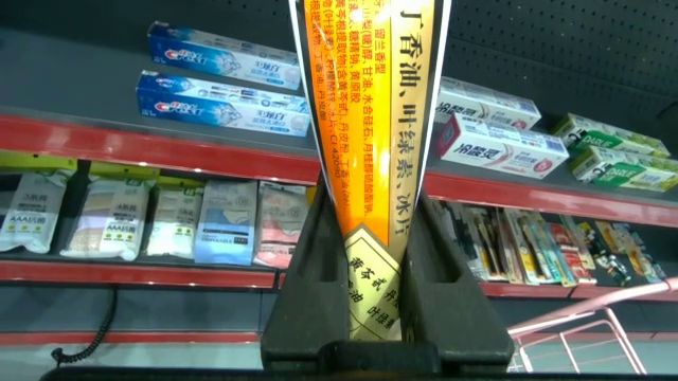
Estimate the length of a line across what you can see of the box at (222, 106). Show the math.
Real span: about 4.9 cm
Edges: (219, 125), (226, 84)
Apparent span = sqrt((226 - 219)^2 + (125 - 84)^2) = 42 px
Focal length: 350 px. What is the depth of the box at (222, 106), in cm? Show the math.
Depth = focal length * real span / apparent span = 350 * 4.9 / 42 = 40.8 cm
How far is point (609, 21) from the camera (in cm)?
67.2
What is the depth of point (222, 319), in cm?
106.4
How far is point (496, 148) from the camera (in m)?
0.501
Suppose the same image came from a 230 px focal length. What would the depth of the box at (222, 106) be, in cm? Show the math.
Depth = focal length * real span / apparent span = 230 * 4.9 / 42 = 26.8 cm
